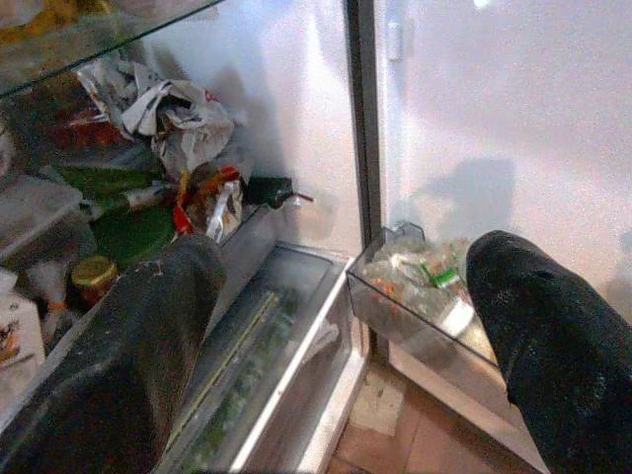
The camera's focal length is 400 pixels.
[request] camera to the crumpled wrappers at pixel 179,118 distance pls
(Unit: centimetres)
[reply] 46.4
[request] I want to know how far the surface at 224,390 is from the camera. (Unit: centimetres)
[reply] 51.8
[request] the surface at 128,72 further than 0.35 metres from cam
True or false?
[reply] true
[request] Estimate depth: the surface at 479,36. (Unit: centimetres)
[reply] 35.2
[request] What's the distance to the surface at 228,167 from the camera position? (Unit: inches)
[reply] 20.5
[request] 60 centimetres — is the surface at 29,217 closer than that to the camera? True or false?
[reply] true
